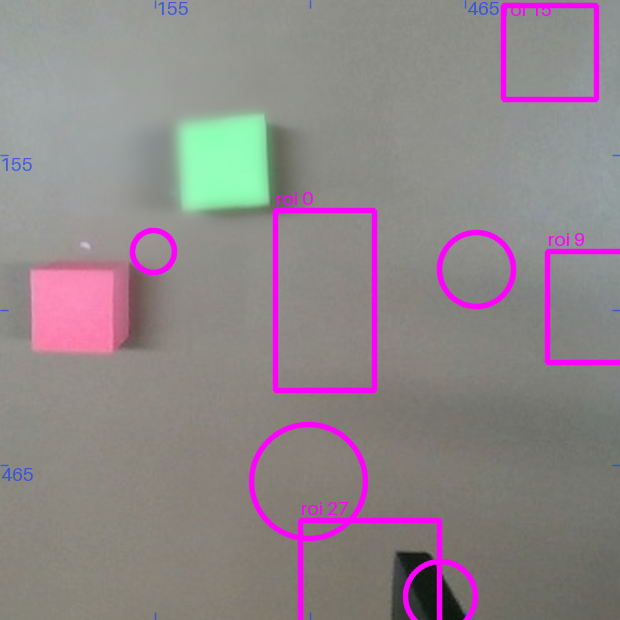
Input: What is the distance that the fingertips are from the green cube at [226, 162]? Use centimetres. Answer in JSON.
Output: {"result_cm": 37.7}
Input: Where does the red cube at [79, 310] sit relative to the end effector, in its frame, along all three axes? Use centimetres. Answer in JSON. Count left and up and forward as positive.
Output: {"left_cm": 9.9, "up_cm": 3.4, "forward_cm": 36.8}
